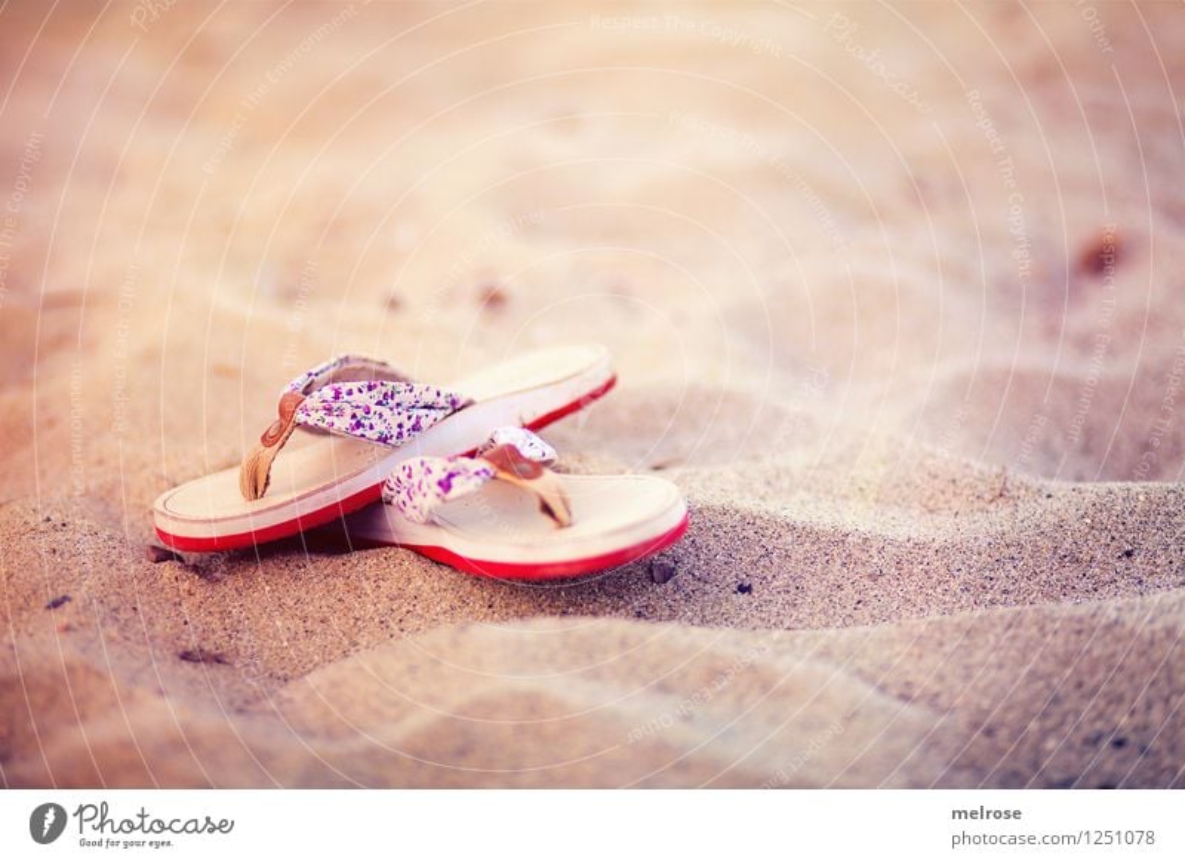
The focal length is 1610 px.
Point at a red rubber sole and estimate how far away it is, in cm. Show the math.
Pixel: (342, 504)
Edges: (174, 548), (613, 384)
Span in pixels = sqrt((613 - 174)**2 + (548 - 384)**2) = 469 px
Physical span ~ 23.4 cm
Depth = focal length * physical span / span in pixels = 1610 * 23.4 / 469 = 80.3 cm
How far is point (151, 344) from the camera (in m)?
1.014
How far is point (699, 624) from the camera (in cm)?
74.7
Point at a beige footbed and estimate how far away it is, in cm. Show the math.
Pixel: (372, 461)
Edges: (163, 528), (608, 359)
Span in pixels = sqrt((608 - 163)**2 + (528 - 359)**2) = 476 px
Physical span ~ 24.8 cm
Depth = focal length * physical span / span in pixels = 1610 * 24.8 / 476 = 83.9 cm
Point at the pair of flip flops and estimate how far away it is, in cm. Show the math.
Pixel: (434, 471)
Edges: (163, 493), (679, 493)
Span in pixels = 679 - 163 = 516 px
Physical span ~ 25.7 cm
Depth = focal length * physical span / span in pixels = 1610 * 25.7 / 516 = 80.2 cm
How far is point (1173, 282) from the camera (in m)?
1.048
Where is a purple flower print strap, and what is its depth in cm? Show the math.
Pixel: (348, 412)
Edges: (245, 459), (464, 397)
Span in pixels = sqrt((464 - 245)**2 + (459 - 397)**2) = 228 px
Physical span ~ 11.6 cm
Depth = focal length * physical span / span in pixels = 1610 * 11.6 / 228 = 81.9 cm
